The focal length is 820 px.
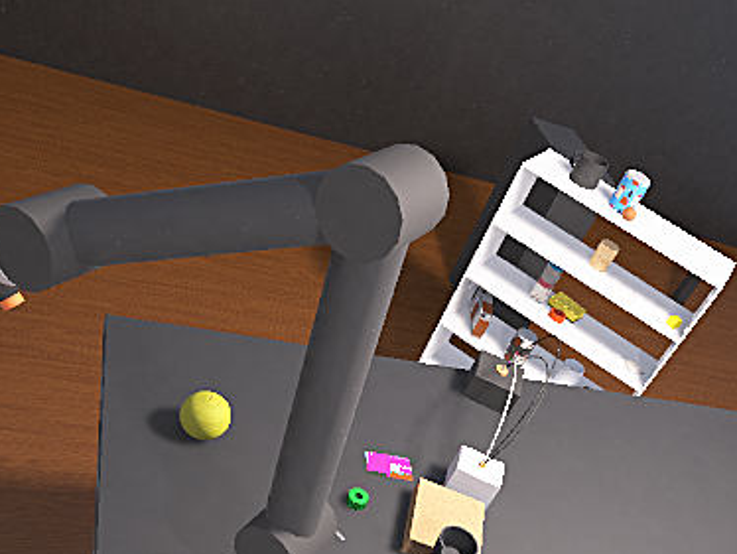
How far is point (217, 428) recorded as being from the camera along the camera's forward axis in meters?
1.30

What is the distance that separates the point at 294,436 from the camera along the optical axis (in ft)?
3.02

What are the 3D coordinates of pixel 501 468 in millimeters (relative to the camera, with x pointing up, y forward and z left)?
(-343, 1434, -240)

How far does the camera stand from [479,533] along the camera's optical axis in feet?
4.34

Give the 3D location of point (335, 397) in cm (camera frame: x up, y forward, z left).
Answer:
(-13.1, 87.9, 3.5)

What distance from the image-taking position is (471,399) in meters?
1.68

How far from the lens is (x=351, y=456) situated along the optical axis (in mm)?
1420

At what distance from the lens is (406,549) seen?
4.179ft

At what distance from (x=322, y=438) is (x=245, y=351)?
671 millimetres

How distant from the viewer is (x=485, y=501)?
55.66 inches

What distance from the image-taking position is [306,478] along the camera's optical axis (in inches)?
36.87

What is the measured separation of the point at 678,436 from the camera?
186.1cm

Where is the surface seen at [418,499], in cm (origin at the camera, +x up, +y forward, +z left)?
(-37.4, 133.7, -8.4)
